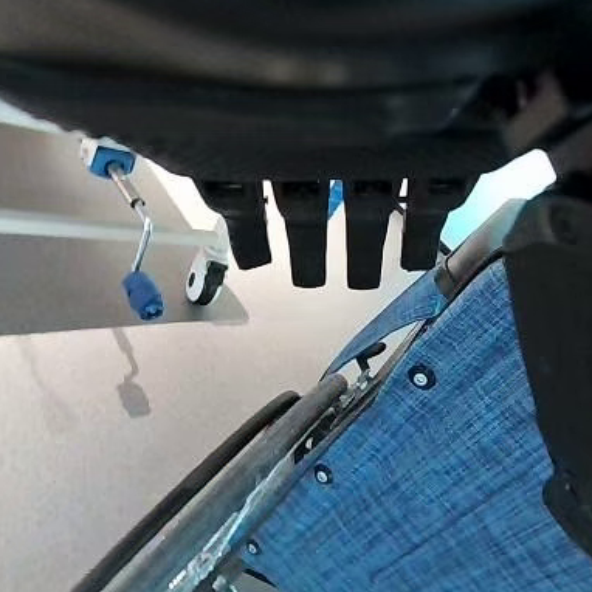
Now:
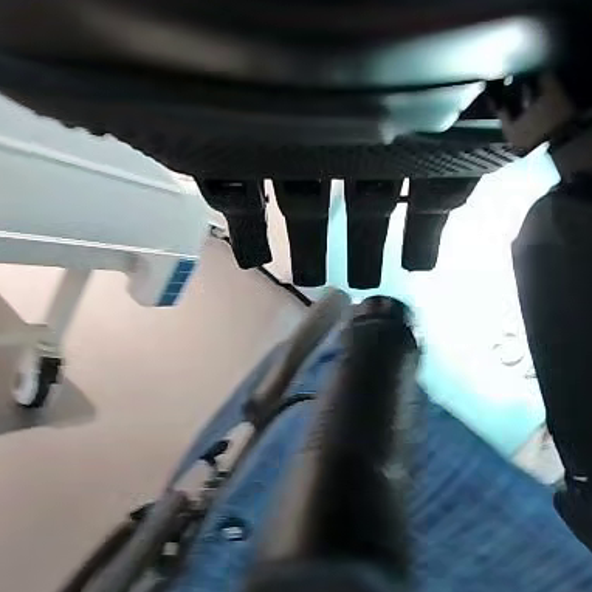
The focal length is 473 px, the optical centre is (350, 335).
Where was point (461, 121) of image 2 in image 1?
on the gripper
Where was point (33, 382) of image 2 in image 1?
[202, 281]
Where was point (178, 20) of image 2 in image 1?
on the gripper
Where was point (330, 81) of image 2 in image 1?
on the gripper
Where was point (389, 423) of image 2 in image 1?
on the gripper
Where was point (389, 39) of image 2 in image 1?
on the gripper
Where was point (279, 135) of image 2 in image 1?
on the gripper
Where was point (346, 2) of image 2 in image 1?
on the gripper
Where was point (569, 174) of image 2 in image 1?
on the gripper
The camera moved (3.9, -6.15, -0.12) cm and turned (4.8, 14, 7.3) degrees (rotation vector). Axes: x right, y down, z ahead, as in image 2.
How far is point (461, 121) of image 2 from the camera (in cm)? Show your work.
Same point in image 1: it moves with the camera, so can't triangulate
Estimated depth ≈ 6.4 cm
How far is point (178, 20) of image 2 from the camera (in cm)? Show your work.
Same point in image 1: it moves with the camera, so can't triangulate
Estimated depth ≈ 4.4 cm
